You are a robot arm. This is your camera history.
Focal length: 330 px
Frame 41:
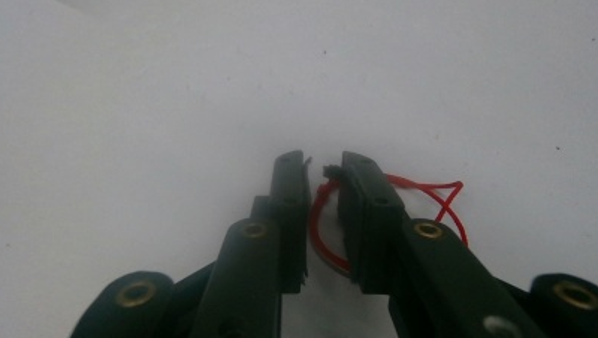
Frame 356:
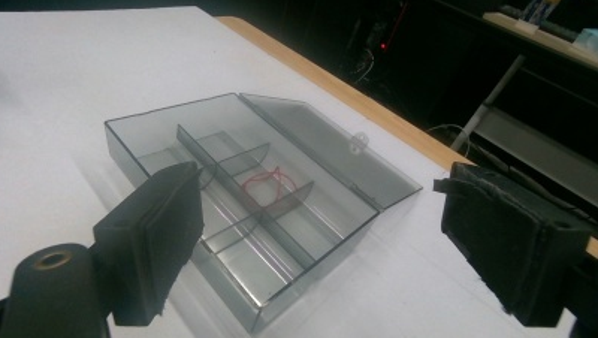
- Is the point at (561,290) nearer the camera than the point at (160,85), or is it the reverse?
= point at (561,290)
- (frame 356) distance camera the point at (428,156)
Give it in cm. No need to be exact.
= 45
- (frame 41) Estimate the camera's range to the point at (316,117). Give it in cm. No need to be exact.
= 13
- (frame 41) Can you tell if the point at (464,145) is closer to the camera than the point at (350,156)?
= No.
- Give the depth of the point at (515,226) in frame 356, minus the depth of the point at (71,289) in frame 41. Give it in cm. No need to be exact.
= -3
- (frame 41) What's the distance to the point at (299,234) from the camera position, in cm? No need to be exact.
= 8
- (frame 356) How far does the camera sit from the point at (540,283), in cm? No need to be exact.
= 7
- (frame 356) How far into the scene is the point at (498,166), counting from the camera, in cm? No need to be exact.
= 173
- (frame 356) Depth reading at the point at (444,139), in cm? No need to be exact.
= 169
